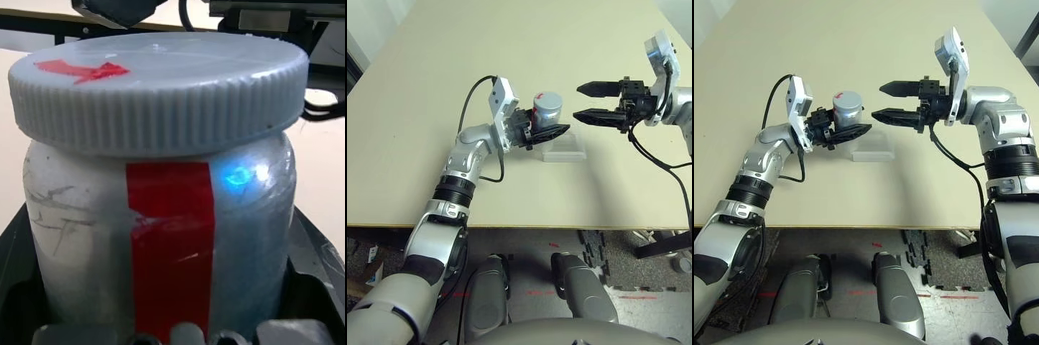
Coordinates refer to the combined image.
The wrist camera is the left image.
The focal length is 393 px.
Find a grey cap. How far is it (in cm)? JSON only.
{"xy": [157, 88], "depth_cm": 6.0}
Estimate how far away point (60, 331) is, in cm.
6.4
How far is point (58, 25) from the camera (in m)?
1.14
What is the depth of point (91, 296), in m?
0.08
